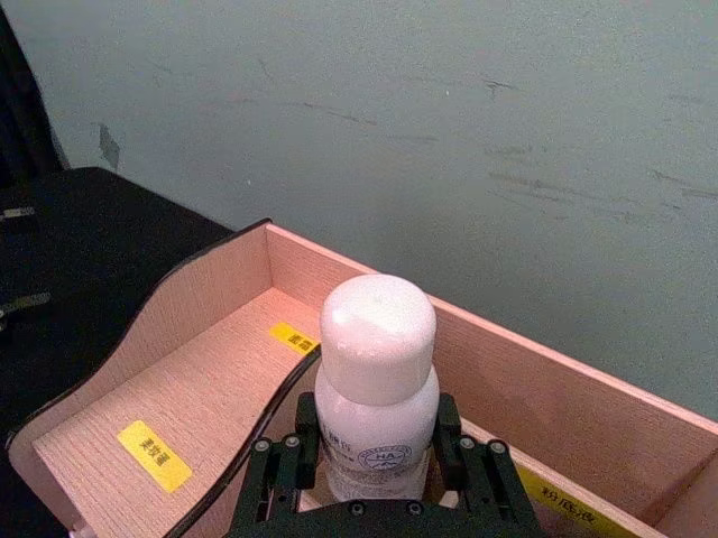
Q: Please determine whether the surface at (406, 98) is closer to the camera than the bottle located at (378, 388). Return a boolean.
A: False
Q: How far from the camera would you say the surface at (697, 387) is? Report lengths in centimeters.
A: 29.7
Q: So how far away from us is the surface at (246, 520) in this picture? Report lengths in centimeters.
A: 11.0
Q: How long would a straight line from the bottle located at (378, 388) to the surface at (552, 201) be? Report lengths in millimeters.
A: 233
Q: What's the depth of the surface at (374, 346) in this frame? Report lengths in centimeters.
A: 11.4
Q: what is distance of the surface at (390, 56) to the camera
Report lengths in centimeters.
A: 32.3
